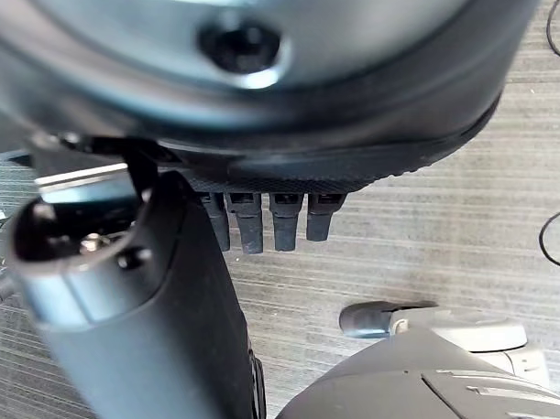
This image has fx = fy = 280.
distance from camera to the point at column 26, row 328? Use a full sentence.
Measured from the camera, the point at column 26, row 328 is 811 mm away.
The point at column 455, row 387 or the point at column 256, row 186, farther from camera? Use a full sentence.
Comparing the point at column 256, row 186 and the point at column 455, row 387, the more distant object is the point at column 455, row 387.
Checking: how far is the point at column 286, row 177 from my camera right now? Use a full sentence.
The z-distance from the camera to the point at column 286, row 177 is 72 mm.
What is the Euclidean distance between the point at column 293, row 260 and the point at column 286, row 177? Use a full sentence.
The direct distance between the point at column 293, row 260 and the point at column 286, row 177 works out to 631 mm.
